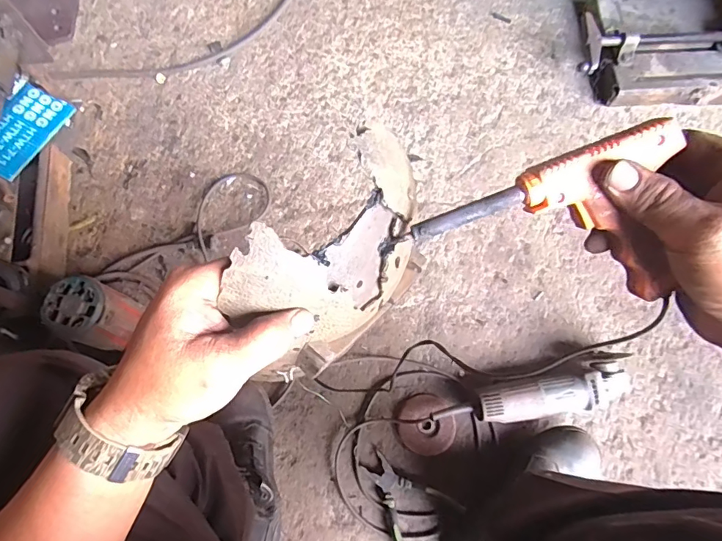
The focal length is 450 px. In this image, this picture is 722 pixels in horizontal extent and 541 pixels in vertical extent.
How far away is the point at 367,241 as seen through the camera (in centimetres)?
27.8

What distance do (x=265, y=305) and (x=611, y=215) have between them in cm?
21.0

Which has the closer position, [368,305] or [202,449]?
[368,305]

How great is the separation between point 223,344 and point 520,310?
2.309 feet

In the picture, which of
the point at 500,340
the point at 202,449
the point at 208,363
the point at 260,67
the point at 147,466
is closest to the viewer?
the point at 208,363

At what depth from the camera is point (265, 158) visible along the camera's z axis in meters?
0.92

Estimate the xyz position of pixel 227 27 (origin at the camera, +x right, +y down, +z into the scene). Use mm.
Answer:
(-312, -564, 1028)

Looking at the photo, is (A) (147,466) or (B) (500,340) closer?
(A) (147,466)

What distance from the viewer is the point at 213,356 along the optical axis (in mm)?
229

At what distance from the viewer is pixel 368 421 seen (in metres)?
0.77

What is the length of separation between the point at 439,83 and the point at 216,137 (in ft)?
1.61

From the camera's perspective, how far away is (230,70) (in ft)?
3.23

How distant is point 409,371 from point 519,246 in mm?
318

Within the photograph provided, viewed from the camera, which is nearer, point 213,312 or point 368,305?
point 213,312

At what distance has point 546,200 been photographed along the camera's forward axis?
278 millimetres

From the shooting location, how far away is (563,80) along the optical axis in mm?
997

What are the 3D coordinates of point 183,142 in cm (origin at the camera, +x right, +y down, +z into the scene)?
(-37.3, -26.8, 92.3)

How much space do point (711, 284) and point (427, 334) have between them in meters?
0.59

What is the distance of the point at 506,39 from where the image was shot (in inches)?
40.24

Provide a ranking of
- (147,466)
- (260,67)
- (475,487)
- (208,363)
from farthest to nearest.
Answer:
(260,67) → (475,487) → (147,466) → (208,363)

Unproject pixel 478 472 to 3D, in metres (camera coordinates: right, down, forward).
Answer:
(0.184, 0.323, 0.738)

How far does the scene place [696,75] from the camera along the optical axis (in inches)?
37.04

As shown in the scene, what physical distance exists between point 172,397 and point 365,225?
0.14m
